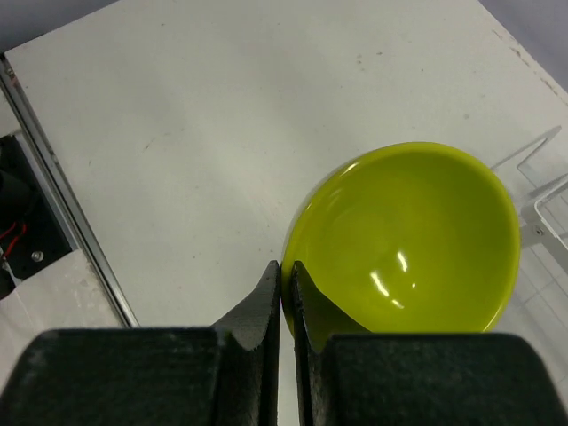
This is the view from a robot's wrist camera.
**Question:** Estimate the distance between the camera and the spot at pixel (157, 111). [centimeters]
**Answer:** 50.6 cm

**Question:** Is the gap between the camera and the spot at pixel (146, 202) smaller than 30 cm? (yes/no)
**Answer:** No

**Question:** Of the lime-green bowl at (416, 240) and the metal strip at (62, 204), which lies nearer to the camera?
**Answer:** The lime-green bowl

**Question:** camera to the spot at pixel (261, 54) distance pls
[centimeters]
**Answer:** 53.5 cm

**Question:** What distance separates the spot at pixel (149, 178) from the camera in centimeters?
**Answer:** 47.7 cm

